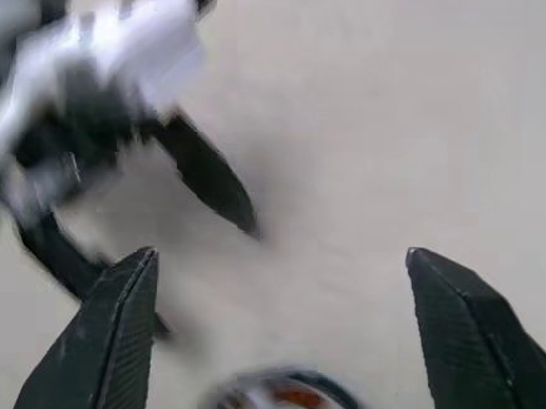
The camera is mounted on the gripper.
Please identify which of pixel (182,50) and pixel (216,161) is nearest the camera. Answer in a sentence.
Pixel (182,50) is closer.
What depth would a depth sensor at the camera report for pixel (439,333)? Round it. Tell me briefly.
Close to 4 in.
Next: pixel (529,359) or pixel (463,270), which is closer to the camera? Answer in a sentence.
The nearer one is pixel (529,359).
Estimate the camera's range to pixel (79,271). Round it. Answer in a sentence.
The camera is 7 in from pixel (79,271).
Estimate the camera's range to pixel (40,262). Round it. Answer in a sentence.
Its depth is about 7 in.
